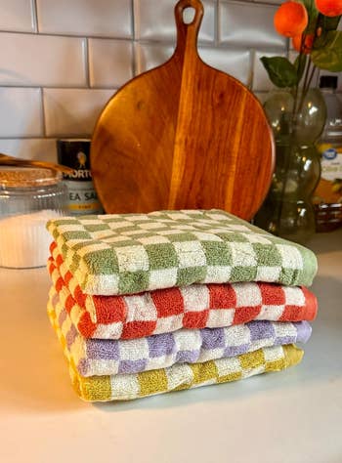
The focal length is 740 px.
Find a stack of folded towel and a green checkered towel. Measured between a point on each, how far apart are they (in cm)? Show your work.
Stack of folded towel: at (175, 300), depth ≈ 70.2 cm
Green checkered towel: at (174, 252), depth ≈ 69.7 cm
Offset in the image plane ≈ 4.6 cm
Depth offset = 70.2 − 69.7 = 0.5 cm
Total distance = √(offset in the image plane² + depth offset²) = √(4.6² + 0.5²) = 4.6 cm
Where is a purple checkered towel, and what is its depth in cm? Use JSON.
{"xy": [171, 345], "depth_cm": 71.6}
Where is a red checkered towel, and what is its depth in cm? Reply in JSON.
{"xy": [177, 307], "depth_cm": 70.2}
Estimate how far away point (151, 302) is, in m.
0.695
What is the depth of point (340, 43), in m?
1.098
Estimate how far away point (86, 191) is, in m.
1.215
